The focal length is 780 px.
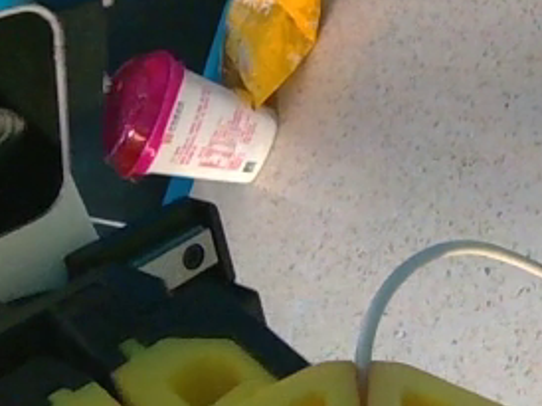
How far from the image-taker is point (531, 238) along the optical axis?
1.181 feet

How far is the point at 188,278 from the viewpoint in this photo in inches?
6.97

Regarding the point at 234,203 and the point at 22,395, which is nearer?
the point at 22,395

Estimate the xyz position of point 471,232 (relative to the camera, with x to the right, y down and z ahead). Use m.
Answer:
(0.104, 0.015, 0.395)

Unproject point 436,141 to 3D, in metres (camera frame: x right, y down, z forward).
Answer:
(0.094, -0.035, 0.433)

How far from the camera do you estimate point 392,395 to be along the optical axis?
0.272ft

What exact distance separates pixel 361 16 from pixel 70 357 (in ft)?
1.41

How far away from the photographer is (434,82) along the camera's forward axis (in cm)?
44.5

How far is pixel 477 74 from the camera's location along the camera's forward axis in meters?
0.41

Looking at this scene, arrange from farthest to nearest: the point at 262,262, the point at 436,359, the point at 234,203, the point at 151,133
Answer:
the point at 234,203 > the point at 262,262 > the point at 151,133 > the point at 436,359

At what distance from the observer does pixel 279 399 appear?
84mm

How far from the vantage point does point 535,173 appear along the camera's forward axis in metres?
0.36

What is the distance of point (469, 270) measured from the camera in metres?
0.39

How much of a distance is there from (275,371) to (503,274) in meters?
0.26

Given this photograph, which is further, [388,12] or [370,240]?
[388,12]

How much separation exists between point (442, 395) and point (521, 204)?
30.5 cm

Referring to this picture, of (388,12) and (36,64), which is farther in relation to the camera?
(388,12)

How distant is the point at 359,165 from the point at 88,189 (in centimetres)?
35.0

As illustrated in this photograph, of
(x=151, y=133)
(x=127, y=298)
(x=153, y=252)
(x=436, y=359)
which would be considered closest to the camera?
(x=127, y=298)

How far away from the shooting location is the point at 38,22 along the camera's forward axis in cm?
12.1

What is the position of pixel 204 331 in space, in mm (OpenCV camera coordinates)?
(-11, 22, 140)

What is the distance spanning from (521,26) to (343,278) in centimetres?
18.9

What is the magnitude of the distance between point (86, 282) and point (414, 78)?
34.5cm
